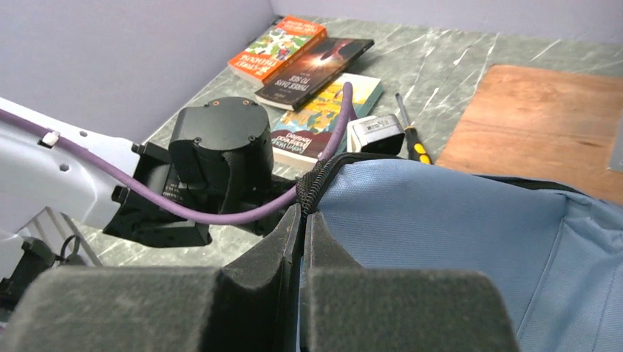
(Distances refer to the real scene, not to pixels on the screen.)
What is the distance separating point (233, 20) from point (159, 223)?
0.72 metres

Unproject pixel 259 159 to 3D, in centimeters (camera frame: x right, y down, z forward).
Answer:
(-3.6, -1.2, 22.6)

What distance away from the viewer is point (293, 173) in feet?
1.67

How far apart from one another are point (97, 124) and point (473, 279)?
0.81 m

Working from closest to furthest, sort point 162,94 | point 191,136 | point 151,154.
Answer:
point 191,136
point 151,154
point 162,94

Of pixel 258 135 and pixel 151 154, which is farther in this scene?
pixel 151 154

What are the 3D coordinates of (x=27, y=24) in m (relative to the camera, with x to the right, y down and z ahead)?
(-0.481, -0.257, 0.548)

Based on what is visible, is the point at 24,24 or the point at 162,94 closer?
the point at 24,24

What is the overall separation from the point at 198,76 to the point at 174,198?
2.101ft

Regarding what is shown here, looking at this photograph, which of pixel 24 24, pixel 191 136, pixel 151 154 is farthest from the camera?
pixel 24 24

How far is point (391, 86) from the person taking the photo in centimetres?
55.5

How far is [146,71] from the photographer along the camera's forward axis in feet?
2.35

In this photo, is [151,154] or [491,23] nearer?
[151,154]

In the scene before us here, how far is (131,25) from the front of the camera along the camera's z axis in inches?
26.03

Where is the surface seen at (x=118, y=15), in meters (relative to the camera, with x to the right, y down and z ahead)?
(-0.383, -0.319, 0.637)

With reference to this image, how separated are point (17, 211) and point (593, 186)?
0.94 m

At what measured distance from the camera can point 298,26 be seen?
74.5 centimetres

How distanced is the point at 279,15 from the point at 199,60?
275 millimetres

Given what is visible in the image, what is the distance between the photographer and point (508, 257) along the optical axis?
0.766ft

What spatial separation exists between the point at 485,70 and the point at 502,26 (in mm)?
105

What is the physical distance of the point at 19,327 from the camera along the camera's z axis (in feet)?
0.10

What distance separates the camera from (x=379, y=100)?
1.787ft

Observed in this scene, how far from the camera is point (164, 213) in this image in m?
0.25
